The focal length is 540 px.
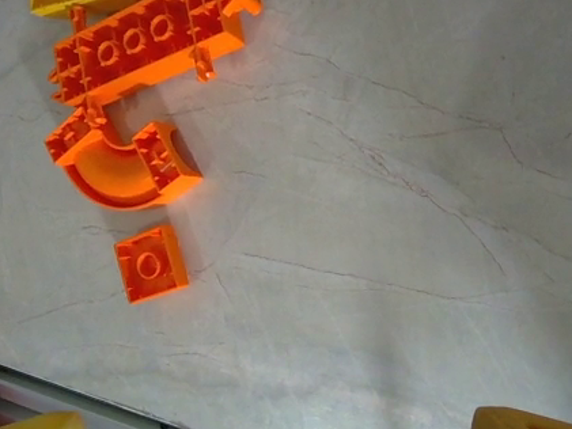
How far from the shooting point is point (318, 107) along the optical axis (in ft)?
0.785

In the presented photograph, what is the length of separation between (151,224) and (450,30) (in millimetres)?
166

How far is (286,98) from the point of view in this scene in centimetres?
24.5

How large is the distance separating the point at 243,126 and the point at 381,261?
3.52 inches

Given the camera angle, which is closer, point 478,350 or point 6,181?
point 478,350

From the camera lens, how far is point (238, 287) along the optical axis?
0.830 ft

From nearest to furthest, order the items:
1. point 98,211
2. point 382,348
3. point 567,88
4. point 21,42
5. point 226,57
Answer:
1. point 567,88
2. point 382,348
3. point 226,57
4. point 98,211
5. point 21,42

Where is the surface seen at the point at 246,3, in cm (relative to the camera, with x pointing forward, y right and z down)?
(23.7, -1.7, -9.2)

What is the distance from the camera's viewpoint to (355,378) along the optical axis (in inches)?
9.10

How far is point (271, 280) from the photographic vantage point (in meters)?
0.247

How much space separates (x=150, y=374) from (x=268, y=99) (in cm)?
15.2

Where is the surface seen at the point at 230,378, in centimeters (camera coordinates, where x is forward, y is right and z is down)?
(25.4, -2.7, 7.9)

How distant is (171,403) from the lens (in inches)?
10.51

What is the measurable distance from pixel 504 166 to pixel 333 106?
75mm

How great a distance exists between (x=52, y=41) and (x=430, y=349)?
0.258 meters

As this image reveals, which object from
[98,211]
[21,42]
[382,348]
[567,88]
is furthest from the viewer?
[21,42]

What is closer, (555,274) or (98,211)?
(555,274)

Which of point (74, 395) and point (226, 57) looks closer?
point (226, 57)

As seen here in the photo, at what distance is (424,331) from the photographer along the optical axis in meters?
0.220

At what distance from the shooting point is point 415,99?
223 mm

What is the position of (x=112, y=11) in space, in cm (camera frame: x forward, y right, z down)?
(27.4, -8.9, -10.4)

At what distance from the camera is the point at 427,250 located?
0.220 meters

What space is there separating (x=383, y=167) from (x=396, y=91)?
0.032m
